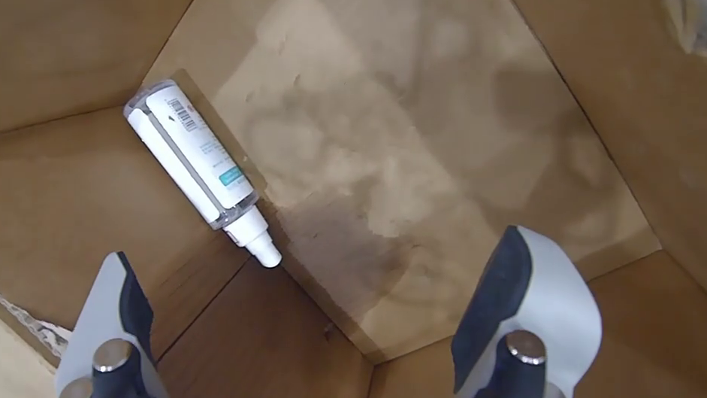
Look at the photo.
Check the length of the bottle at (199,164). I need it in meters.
Lengthwise, the bottle at (199,164) comes in at around 0.143 m.
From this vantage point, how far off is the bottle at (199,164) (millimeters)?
The bottle at (199,164) lies at roughly 227 mm from the camera.
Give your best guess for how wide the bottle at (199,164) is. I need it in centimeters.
To grasp the bottle at (199,164), the gripper must open about 3.8 cm.
